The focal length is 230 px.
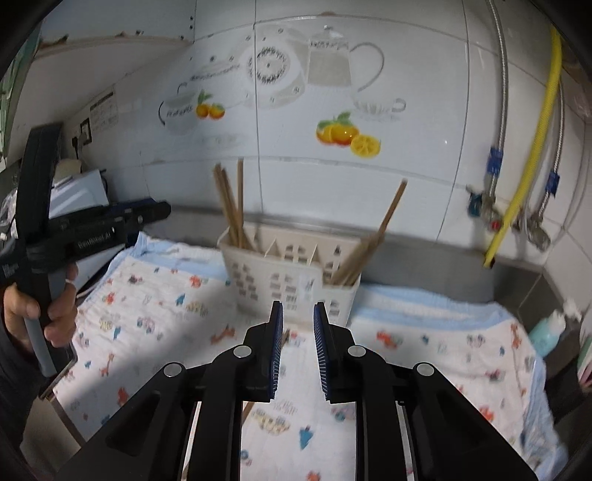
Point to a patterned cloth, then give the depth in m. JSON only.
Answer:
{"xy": [166, 307], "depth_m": 0.379}

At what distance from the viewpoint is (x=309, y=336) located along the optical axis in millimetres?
340

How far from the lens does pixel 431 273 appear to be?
1.208ft

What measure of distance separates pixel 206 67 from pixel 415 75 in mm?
341

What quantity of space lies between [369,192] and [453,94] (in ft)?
0.728

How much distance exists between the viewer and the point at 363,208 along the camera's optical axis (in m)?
0.369

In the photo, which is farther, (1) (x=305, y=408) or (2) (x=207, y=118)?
(2) (x=207, y=118)

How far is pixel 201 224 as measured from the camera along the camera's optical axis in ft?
1.496

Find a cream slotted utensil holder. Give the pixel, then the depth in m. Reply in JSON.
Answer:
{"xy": [289, 273], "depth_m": 0.283}

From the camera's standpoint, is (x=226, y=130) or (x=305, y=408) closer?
(x=305, y=408)

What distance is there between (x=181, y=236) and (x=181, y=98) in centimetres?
31.8

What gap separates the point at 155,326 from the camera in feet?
1.119

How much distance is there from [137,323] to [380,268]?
0.472 meters

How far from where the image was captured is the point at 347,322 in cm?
36.3

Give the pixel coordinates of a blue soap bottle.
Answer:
(547, 329)

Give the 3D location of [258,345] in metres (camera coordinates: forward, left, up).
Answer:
(0.084, 0.014, -0.037)

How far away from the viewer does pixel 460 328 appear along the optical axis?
1.064 ft

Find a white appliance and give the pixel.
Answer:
(74, 195)

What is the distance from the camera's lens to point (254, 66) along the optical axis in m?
0.269

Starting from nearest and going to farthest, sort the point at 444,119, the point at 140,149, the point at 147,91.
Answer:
the point at 444,119, the point at 147,91, the point at 140,149

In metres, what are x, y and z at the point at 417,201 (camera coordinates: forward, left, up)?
(0.331, -0.202, 0.082)
